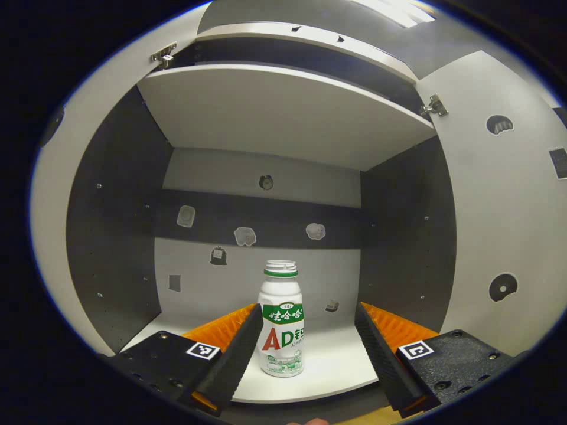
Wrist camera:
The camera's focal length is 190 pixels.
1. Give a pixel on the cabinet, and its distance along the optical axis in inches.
column 289, row 113, 10 inches
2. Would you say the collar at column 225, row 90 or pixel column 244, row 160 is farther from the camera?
I don't see any collar in this image.
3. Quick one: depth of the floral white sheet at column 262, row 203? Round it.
I can't tell, because I don't see any floral white sheet.
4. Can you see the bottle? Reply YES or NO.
YES.
